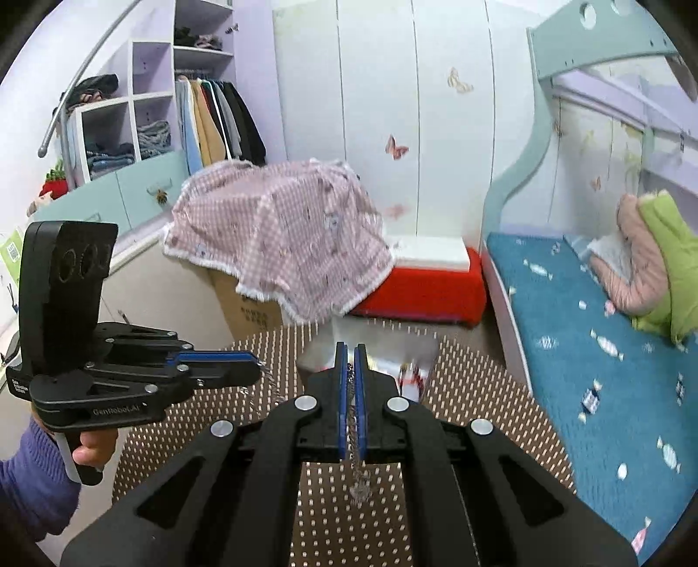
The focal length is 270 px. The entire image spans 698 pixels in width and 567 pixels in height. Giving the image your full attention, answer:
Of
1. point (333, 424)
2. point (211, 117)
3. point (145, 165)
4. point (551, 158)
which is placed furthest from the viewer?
point (551, 158)

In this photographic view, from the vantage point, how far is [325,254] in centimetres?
115.6

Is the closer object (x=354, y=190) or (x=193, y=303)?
(x=193, y=303)

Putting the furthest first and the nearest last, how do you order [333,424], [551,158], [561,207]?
1. [561,207]
2. [551,158]
3. [333,424]

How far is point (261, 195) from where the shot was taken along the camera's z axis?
77.9cm

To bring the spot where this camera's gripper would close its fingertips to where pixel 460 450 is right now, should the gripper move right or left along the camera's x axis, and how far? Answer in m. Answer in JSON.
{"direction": "right", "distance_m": 0.031}

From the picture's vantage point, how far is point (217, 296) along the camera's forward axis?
3.778 ft

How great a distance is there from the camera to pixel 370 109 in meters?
1.182

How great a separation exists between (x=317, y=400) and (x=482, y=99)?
1.494 metres

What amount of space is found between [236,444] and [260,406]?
284 millimetres

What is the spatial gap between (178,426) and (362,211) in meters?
1.142

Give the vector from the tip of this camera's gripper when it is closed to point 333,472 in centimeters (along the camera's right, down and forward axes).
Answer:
(-1.7, 16.0, 10.3)

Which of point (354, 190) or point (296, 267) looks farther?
point (354, 190)

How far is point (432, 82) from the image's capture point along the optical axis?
1.021m

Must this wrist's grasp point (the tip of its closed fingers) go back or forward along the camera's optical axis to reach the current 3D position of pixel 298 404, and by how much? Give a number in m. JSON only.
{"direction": "back", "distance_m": 0.051}

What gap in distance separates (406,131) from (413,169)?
0.211 m

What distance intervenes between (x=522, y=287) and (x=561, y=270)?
0.329m

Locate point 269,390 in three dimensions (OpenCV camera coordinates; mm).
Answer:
(-107, 142, 332)

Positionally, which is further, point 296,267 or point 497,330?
point 497,330

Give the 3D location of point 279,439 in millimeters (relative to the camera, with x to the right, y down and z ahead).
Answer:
(-19, 42, 62)

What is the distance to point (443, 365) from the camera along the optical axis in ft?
1.115

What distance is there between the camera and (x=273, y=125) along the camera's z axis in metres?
1.259

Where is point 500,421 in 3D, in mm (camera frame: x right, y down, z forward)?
(180, 162, 254)

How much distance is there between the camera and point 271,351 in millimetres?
393

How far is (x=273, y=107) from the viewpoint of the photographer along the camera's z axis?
3.953ft

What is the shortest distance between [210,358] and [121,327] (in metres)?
0.089

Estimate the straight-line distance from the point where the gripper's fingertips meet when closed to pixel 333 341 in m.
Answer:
0.188
